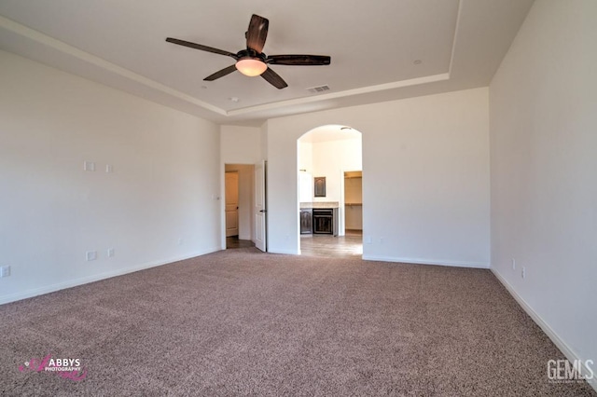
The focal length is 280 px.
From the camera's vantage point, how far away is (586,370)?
177cm

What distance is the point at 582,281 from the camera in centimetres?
184

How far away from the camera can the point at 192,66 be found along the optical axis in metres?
3.89

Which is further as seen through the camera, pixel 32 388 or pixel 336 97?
pixel 336 97

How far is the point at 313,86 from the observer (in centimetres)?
459

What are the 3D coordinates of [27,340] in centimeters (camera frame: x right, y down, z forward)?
(-228, 120, 237)

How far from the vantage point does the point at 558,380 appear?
178cm

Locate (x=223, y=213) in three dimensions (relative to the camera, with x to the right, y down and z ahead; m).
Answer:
(-1.79, 0.37, 6.71)

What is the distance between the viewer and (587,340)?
177 centimetres

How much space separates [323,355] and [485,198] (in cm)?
393

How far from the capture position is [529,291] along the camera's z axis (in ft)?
9.07

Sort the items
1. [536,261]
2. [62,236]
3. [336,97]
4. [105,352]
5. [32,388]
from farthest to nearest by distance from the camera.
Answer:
[336,97] > [62,236] > [536,261] > [105,352] > [32,388]

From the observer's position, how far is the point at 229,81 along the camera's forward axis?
4.38 meters

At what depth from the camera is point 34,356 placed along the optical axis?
213 centimetres

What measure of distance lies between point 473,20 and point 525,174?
1.63 meters

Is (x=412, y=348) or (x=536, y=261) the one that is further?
(x=536, y=261)

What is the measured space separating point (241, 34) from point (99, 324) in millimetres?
3321

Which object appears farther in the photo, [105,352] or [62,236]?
[62,236]

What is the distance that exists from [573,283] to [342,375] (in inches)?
67.6

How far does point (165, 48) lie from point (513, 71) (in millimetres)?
4081

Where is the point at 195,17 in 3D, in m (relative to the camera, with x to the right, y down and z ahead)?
(-1.05, -1.84, 2.86)

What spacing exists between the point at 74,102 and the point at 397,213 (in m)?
5.32

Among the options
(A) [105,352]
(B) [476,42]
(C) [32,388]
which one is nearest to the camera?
(C) [32,388]
